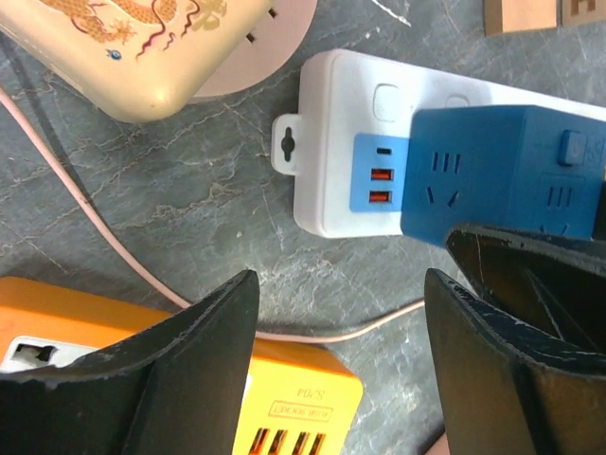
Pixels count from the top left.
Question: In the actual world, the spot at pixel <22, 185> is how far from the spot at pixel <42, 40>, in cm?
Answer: 9.4 cm

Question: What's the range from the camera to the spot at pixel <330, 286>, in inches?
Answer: 8.6 in

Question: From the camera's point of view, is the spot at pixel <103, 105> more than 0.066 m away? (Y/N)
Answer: Y

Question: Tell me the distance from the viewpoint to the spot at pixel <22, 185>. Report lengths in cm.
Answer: 15.4 cm

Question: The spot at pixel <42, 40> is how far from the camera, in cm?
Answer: 7.8 cm

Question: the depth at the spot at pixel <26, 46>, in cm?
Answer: 8.8 cm

